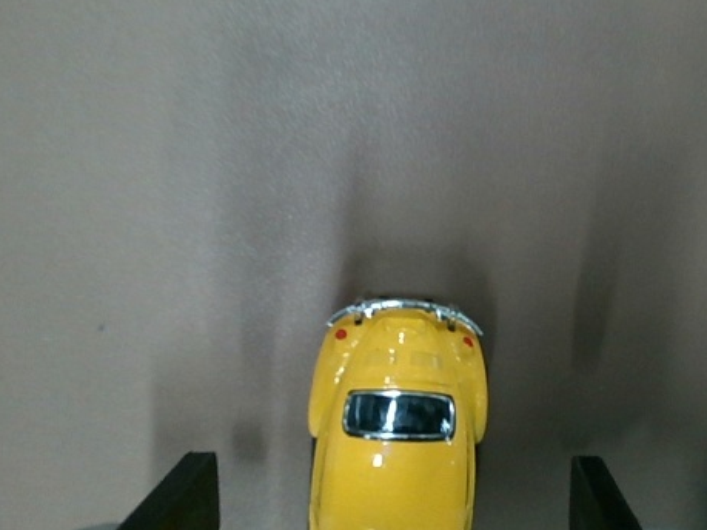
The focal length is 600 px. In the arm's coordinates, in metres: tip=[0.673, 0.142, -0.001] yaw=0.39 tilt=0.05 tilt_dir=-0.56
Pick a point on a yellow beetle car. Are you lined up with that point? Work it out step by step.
Yellow beetle car: at (396, 419)
Spot straight below the gripper: (397, 466)
Gap right in the image ≈ 0.001 m
Gap up in the image ≈ 0.029 m
Image right, in the arm's axes = (cos(yaw), sin(yaw)) = (cos(0.39), sin(0.39)) = (0.925, 0.380)
Image up, in the arm's axes = (-sin(yaw), cos(yaw)) = (-0.380, 0.925)
Move = gap right × image right + gap up × image up = 0.001 × (0.925, 0.380) + 0.029 × (-0.380, 0.925) = (-0.010, 0.027) m
Goal = tip + move = (0.673, 0.142) + (-0.010, 0.027) = (0.663, 0.169) m
Length of the move = √((-0.010)² + 0.027²) = 0.029 m
Lined up (within 0.02 m)? 0.029 ≥ 0.02, so no
